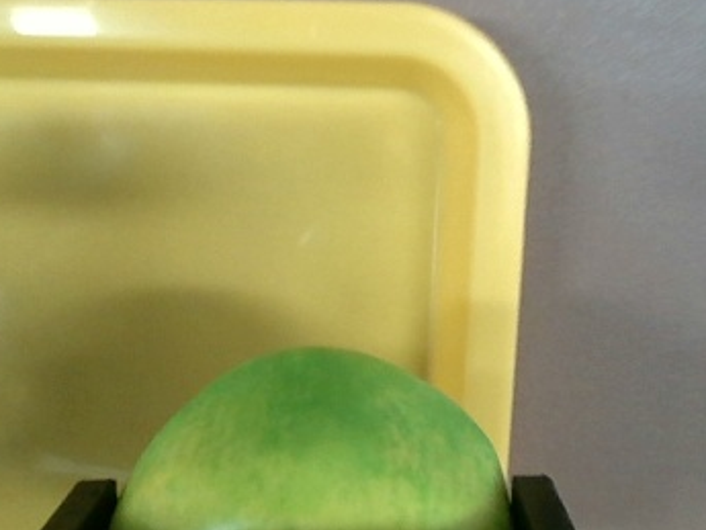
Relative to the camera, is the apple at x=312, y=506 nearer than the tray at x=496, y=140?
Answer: yes
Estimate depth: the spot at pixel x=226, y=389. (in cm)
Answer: It's about 15.7 cm away.
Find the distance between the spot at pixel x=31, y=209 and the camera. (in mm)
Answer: Approximately 264 mm.
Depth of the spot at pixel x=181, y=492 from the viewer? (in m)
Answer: Looks like 0.137 m.
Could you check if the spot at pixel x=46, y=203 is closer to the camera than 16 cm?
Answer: no
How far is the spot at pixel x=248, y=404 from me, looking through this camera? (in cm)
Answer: 14.9 cm, roughly.
